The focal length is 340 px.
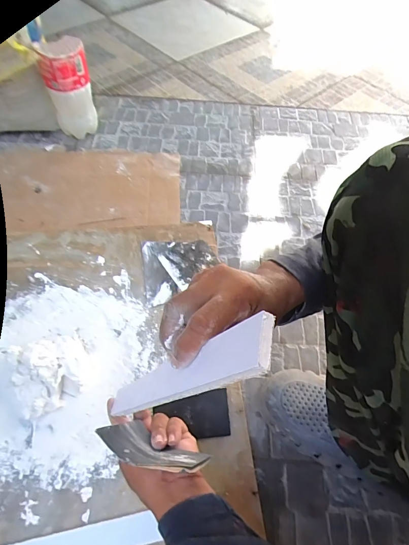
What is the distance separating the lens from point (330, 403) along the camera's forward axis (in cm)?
45.1

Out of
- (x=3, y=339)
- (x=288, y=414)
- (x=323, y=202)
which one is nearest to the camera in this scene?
(x=288, y=414)

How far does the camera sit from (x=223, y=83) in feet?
3.46

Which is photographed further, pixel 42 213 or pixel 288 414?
pixel 42 213

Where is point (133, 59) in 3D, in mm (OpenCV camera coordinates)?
(-224, -673, 1066)

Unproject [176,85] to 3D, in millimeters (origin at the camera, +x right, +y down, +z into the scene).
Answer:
(-86, -569, 1027)

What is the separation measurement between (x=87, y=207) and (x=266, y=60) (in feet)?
2.88

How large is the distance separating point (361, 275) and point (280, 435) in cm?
35.6

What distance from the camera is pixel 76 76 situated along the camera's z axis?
0.72 m

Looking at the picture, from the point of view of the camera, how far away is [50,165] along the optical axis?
0.79m

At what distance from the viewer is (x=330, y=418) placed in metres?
0.46

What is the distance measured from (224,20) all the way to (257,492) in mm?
1492

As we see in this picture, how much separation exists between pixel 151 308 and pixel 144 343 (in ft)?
0.21

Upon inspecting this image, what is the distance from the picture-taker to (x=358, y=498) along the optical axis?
479 mm

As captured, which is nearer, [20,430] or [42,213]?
[20,430]

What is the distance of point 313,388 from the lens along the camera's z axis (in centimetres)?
50.4

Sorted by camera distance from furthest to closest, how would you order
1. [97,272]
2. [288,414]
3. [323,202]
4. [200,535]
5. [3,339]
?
1. [323,202]
2. [97,272]
3. [3,339]
4. [288,414]
5. [200,535]

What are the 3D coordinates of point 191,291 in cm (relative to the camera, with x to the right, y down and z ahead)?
(-1.1, 1.5, 26.4)

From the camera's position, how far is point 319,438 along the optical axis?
460 mm

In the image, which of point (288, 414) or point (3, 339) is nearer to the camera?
point (288, 414)

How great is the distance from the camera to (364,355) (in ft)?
0.90

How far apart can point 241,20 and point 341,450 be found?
1.44 meters

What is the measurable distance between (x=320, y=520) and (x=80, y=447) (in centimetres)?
35.2
